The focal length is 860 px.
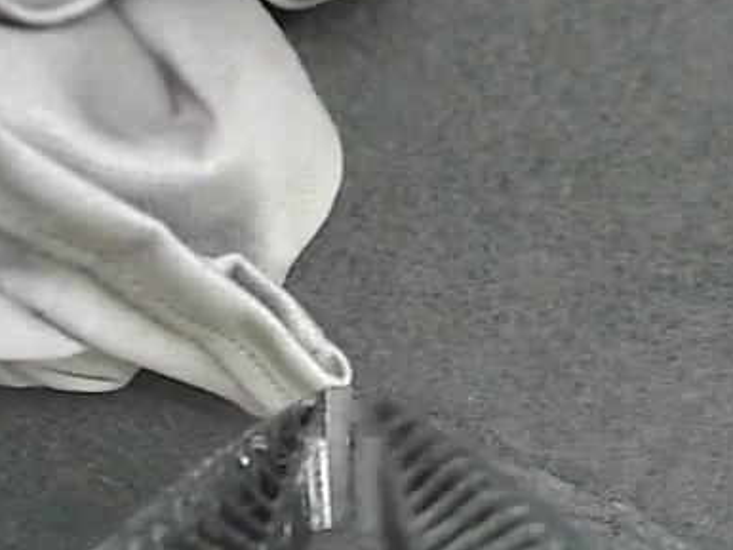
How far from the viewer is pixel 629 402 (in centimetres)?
17.4

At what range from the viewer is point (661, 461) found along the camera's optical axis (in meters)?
0.175

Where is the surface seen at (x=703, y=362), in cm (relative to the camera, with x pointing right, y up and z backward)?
(6.8, -1.8, -17.2)

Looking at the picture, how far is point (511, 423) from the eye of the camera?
0.176 metres

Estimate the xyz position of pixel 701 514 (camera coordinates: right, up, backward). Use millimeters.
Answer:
(70, -50, -175)

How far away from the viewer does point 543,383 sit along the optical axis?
0.573 ft

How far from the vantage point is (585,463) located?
17.6cm

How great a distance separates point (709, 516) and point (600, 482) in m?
0.024

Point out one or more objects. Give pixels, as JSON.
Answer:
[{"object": "grey shirt", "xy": [40, 176]}]

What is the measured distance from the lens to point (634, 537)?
0.177 metres

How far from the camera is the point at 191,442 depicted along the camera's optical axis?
0.551 feet

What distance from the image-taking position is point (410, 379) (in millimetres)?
176
